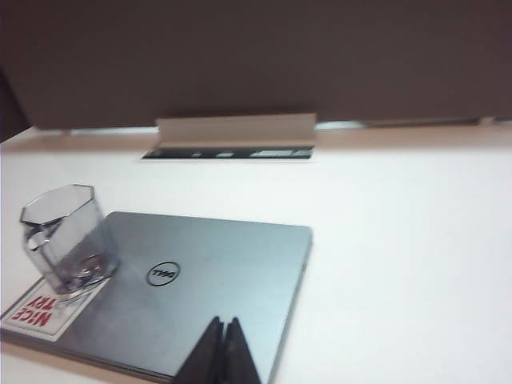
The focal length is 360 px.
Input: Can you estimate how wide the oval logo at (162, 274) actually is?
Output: Roughly 4.0 cm.
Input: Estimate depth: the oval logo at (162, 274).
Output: That's 43.9 cm.
